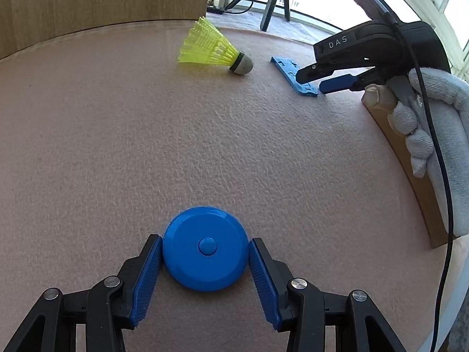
the round blue disc width:
47 mm
the yellow shuttlecock depth:
189 mm
the round blue disc camera distance:
111 mm
